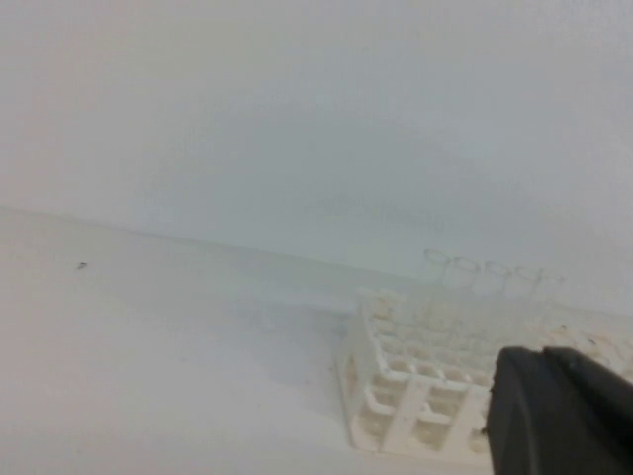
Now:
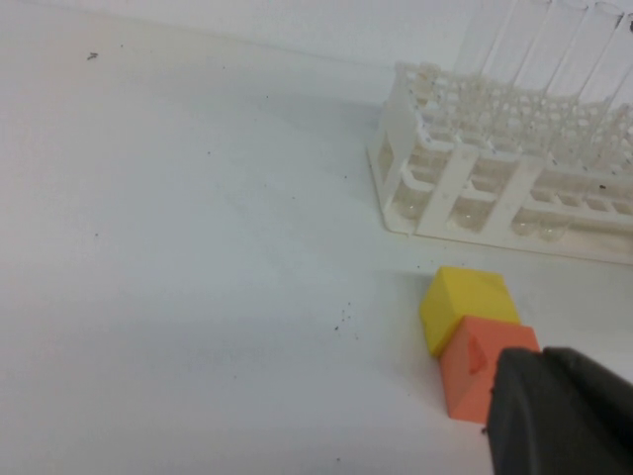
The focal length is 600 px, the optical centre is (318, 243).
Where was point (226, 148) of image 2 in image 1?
[205, 364]
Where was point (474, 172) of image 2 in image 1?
[430, 395]
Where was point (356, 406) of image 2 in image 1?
out of view
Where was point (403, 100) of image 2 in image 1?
[365, 326]
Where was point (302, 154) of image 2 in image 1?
[275, 367]
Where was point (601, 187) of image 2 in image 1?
hidden
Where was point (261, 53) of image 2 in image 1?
[240, 261]
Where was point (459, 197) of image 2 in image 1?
[418, 419]
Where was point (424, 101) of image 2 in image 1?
[383, 328]
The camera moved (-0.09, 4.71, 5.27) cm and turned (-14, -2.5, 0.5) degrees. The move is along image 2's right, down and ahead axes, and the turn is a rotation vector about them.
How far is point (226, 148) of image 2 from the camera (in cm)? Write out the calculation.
In image 1: (205, 364)
Lens distortion: small
With the camera's turn undone = (205, 364) rotated by (14, 2.5, -0.5) degrees = (234, 216)
Disparity in y = 216 - 148 = 68 px
Pixels from centre = 216 - 243 = -27 px
Depth = (focal length × move down - pixels from centre × move ahead) / disparity = (600 × 4.71 - (-27) × 5.27) / 68 = (2826 - (-142.29)) / 68 = 2968.29 / 68 = 43.7 cm
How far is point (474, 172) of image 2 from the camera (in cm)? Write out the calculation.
In image 1: (430, 395)
Lens distortion: small
With the camera's turn undone = (430, 395) rotated by (14, 2.5, -0.5) degrees = (454, 245)
Disparity in y = 245 - 172 = 73 px
Pixels from centre = 245 - 243 = 2 px
Depth = (focal length × move down - pixels from centre × move ahead) / disparity = (600 × 4.71 - 2 × 5.27) / 73 = (2826 - 10.54) / 73 = 2815.46 / 73 = 38.6 cm
